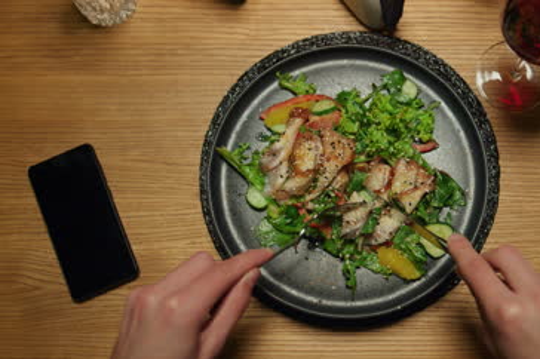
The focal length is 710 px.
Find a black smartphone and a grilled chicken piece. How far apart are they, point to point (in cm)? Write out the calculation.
Black smartphone: pixel (83, 223), depth ≈ 75.3 cm
Grilled chicken piece: pixel (331, 159), depth ≈ 72.8 cm
Difference across the image ≈ 27.2 cm
Depth difference = 75.3 − 72.8 = 2.5 cm
Straight-line distance = √(difference across the image² + depth difference²) = √(27.2² + 2.5²) = 27.3 cm
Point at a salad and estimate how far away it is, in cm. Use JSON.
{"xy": [350, 177], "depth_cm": 74.5}
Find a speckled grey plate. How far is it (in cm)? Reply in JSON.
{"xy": [316, 267], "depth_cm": 73.3}
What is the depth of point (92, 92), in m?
0.79
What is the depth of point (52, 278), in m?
0.76
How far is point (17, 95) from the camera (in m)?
0.79
